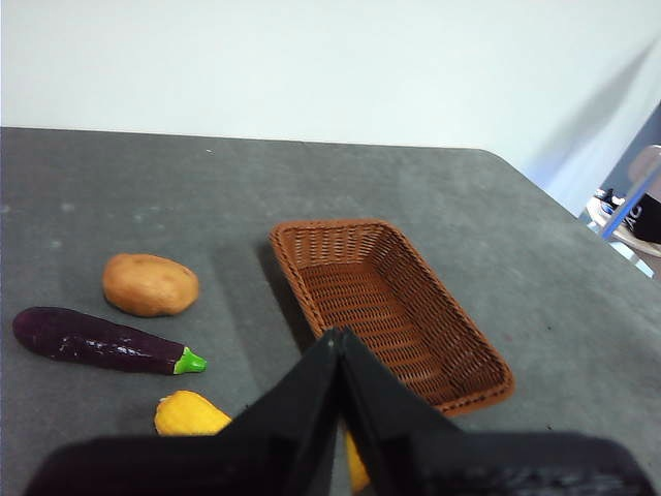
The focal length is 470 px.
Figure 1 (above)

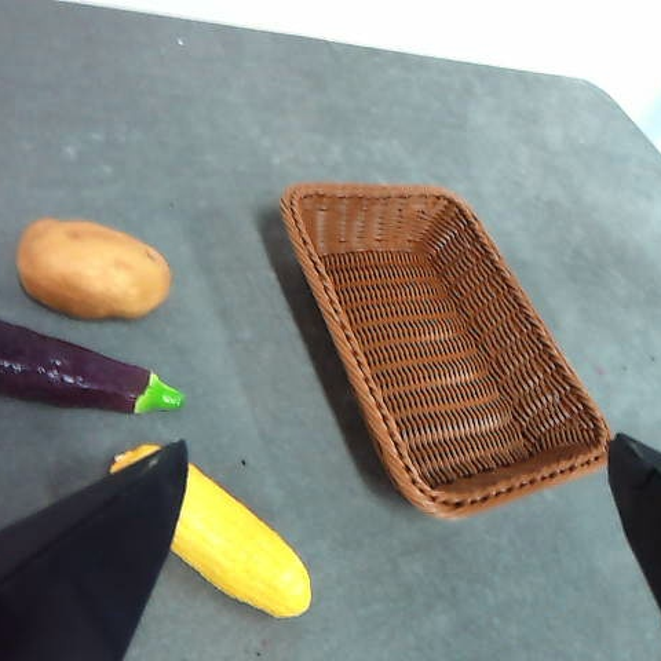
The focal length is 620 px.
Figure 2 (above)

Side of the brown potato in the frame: left.
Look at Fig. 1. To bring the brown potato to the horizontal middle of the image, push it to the right.
